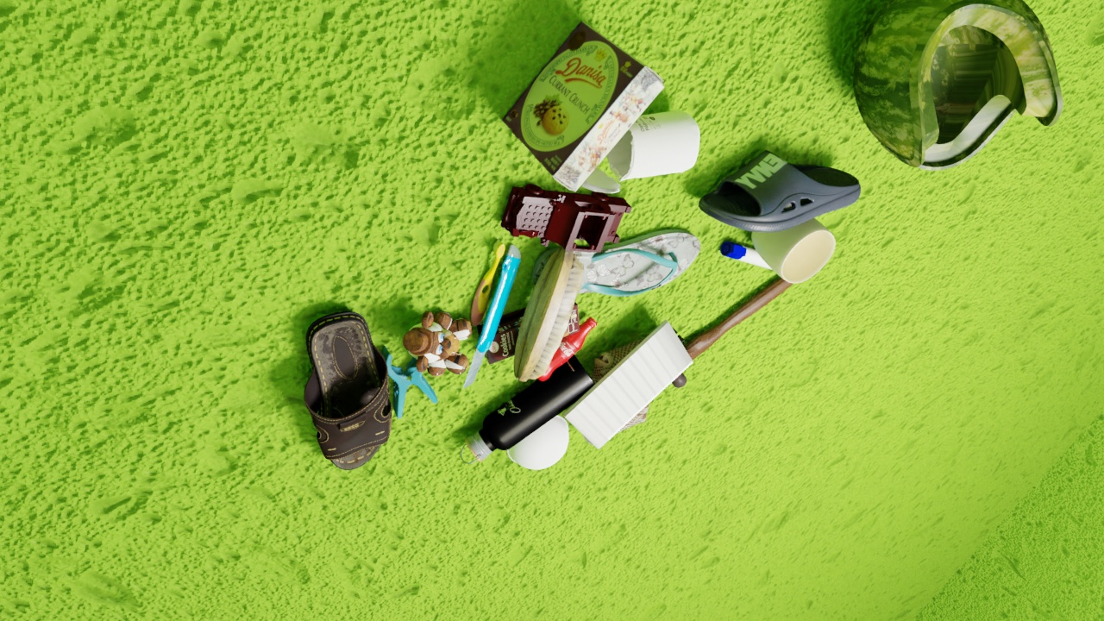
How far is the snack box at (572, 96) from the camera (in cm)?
86.8
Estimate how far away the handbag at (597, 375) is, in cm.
128.0
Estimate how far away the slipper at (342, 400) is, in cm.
102.8
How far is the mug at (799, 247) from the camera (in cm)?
119.9
